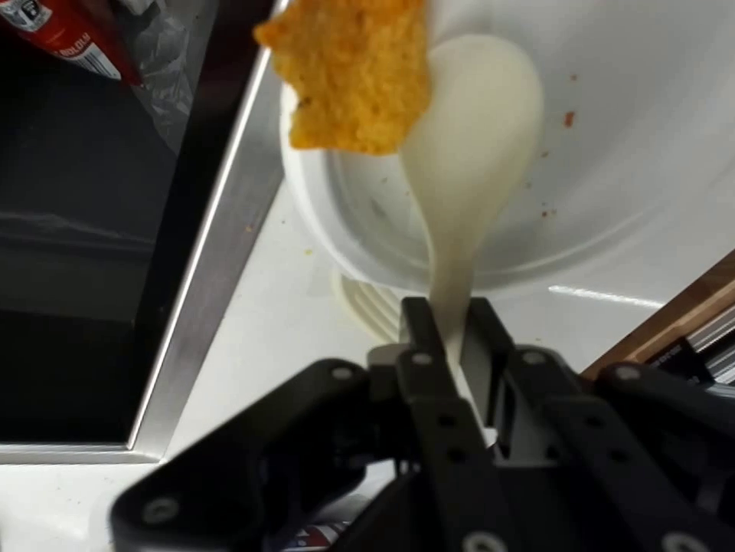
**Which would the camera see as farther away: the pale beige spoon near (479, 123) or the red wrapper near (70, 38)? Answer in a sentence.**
Between the pale beige spoon near (479, 123) and the red wrapper near (70, 38), the one lying at greater depth is the red wrapper.

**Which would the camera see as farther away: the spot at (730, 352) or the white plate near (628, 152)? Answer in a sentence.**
Between the spot at (730, 352) and the white plate near (628, 152), the one lying at greater depth is the spot at (730, 352).

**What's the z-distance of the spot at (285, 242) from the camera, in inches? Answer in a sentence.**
The distance from the camera to the spot at (285, 242) is 7.3 inches.

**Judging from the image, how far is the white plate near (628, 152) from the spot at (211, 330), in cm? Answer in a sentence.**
The distance from the white plate near (628, 152) to the spot at (211, 330) is 15.8 centimeters.

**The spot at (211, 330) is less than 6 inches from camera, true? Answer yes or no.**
No.

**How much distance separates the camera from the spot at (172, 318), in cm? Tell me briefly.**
The spot at (172, 318) sits 20.0 centimeters from the camera.

